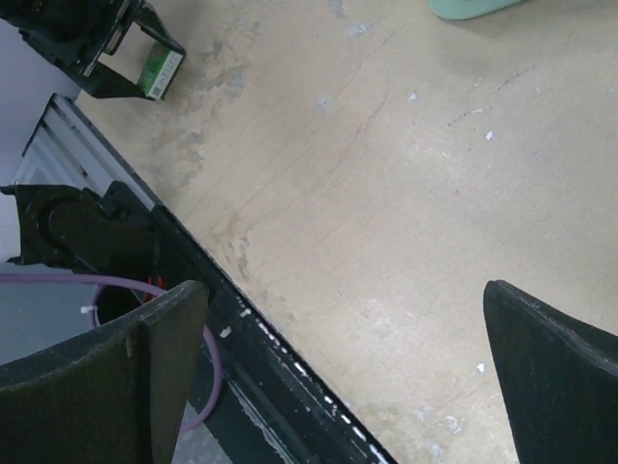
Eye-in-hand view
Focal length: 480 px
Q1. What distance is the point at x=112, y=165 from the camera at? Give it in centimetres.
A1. 56.9 centimeters

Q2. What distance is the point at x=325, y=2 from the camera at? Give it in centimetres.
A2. 43.3 centimeters

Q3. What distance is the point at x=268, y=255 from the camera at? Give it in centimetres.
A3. 43.4 centimeters

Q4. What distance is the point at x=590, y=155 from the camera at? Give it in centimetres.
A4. 29.8 centimeters

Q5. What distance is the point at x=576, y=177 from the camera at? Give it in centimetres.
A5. 30.0 centimeters

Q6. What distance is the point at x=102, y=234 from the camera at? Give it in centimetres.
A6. 43.1 centimeters

